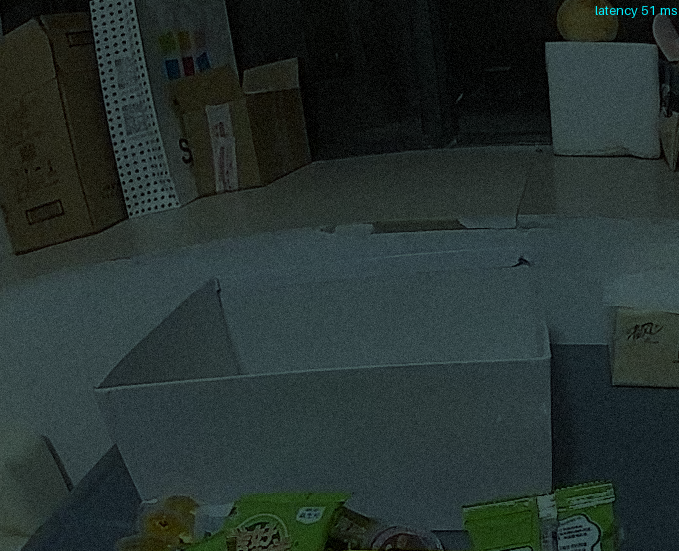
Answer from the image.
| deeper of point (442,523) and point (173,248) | Point (173,248) |
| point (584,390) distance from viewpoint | 48.0 cm |
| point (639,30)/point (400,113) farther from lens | Point (400,113) |
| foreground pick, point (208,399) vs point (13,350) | Point (208,399) |
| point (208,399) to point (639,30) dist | 96.3 cm |
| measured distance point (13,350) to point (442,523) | 77.8 cm |
